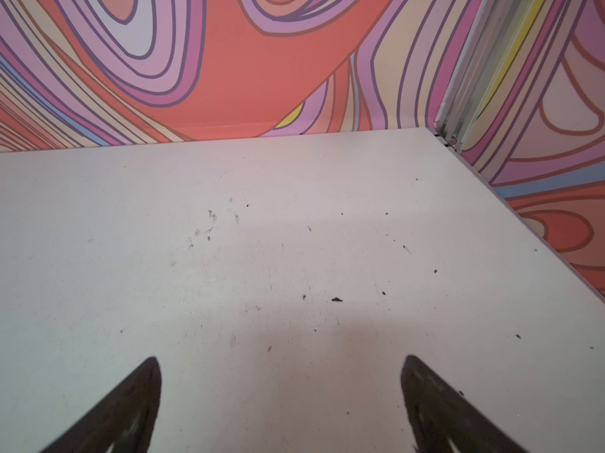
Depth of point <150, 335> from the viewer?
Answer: Around 17.2 cm.
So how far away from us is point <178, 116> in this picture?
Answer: Around 37.0 cm.
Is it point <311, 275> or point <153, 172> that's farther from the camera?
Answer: Point <153, 172>.
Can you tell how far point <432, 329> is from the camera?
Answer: Around 18.6 cm.
